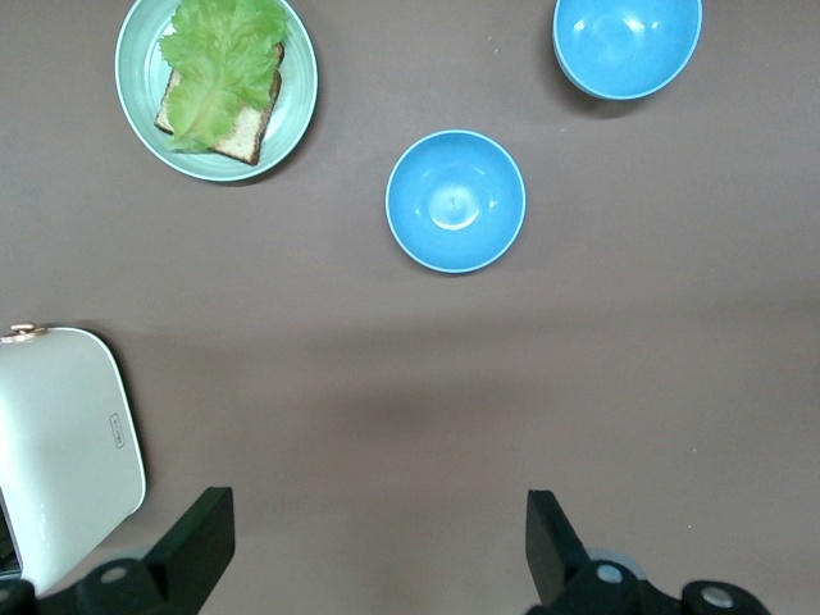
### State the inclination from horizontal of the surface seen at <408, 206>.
37°

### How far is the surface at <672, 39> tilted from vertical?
37°

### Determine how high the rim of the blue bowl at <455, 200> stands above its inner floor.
3.7 centimeters

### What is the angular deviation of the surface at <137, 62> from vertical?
66°

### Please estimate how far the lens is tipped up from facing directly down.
10°

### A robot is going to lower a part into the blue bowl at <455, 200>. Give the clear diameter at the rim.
12.1 centimeters

